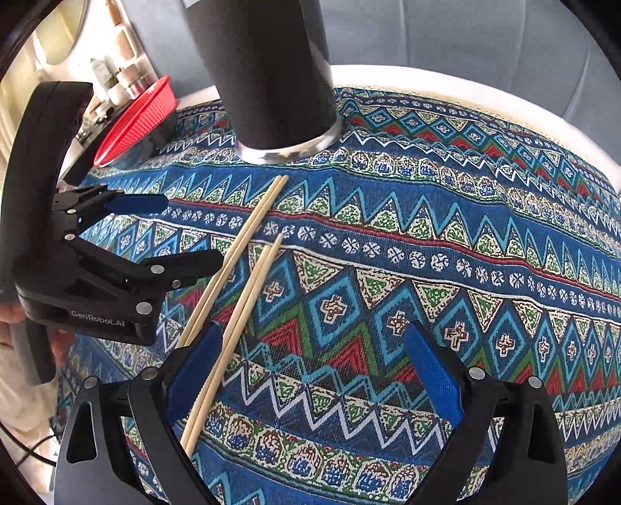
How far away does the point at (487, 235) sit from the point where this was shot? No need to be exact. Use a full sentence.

From the viewpoint of this photo, the point at (487, 235) is 0.13 m away.

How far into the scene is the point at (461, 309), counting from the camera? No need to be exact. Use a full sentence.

From where the picture was taken, the point at (461, 309) is about 0.12 m away.

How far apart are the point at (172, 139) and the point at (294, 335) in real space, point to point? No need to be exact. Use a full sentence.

distance from the point at (172, 139) to the point at (294, 335) is roughly 0.35 m

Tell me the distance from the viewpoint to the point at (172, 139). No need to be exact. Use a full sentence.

From the lens, the point at (172, 139) is about 0.29 m away.

